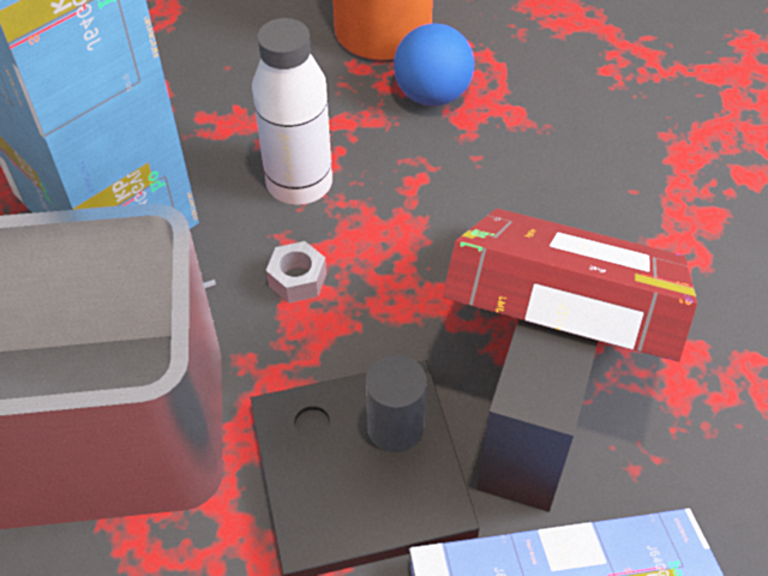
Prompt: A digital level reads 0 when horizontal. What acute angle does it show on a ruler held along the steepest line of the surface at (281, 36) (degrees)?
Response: 0°.

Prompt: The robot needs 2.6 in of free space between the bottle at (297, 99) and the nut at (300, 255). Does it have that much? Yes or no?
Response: No.

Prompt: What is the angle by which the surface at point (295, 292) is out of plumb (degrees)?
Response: 1°.

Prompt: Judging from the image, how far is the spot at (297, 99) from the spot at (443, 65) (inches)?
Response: 5.1 in.

